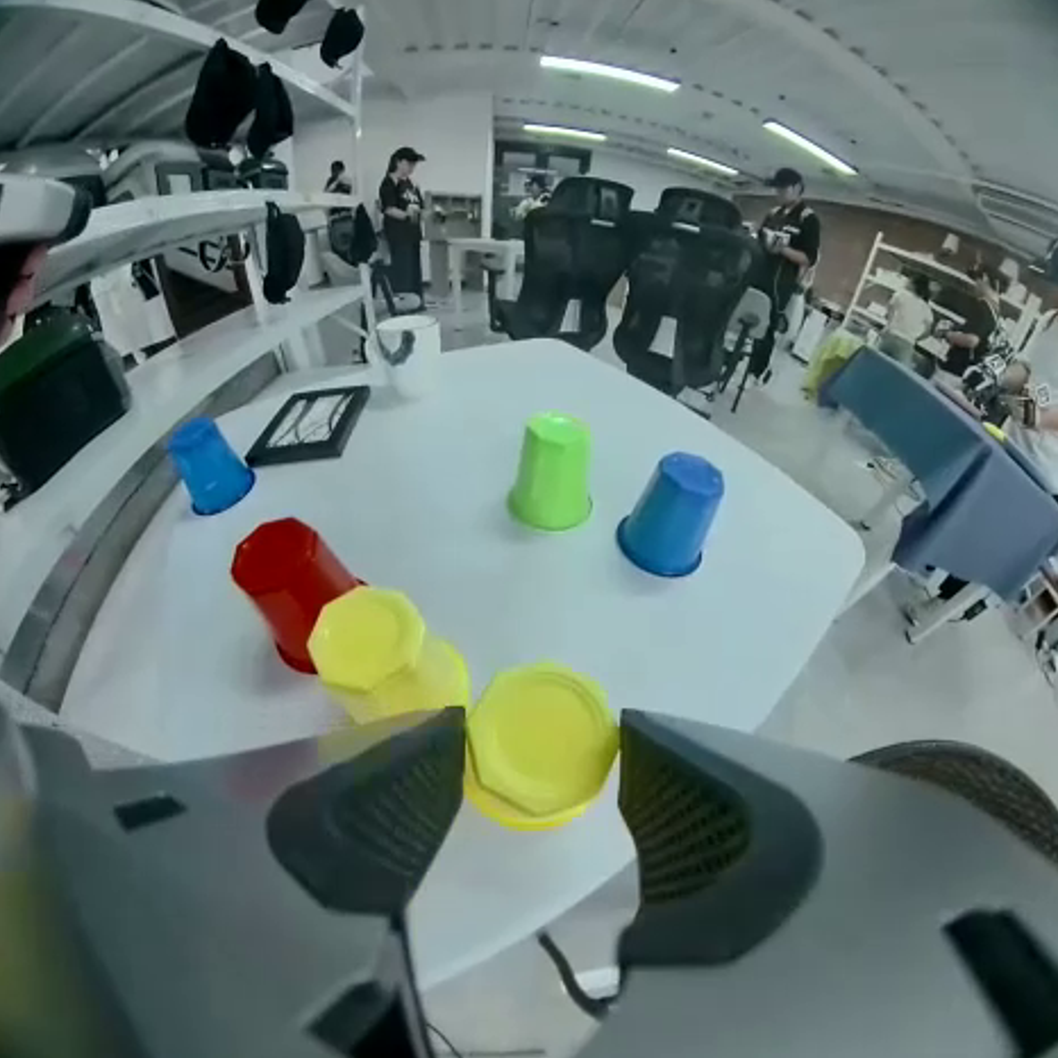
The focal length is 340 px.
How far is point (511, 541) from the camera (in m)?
0.27
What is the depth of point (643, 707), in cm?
18.9
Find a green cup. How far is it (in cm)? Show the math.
Location: (548, 498)
Endpoints: (550, 414), (550, 530)
Size in pixels = 530 - 414 = 116 px
Actual size ≈ 9.0 cm
Distance from the camera = focal length * actual size / size in pixels = 340 * 9.0 / 116 = 26.4 cm
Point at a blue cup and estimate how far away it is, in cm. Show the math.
Location: (664, 534)
Endpoints: (650, 570), (688, 456)
Size in pixels = sqrt((688 - 650)^2 + (570 - 456)^2) = 120 px
Actual size ≈ 8.8 cm
Distance from the camera = focal length * actual size / size in pixels = 340 * 8.8 / 120 = 24.9 cm
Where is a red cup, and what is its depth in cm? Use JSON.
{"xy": [287, 566], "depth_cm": 14.5}
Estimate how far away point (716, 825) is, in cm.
5.9
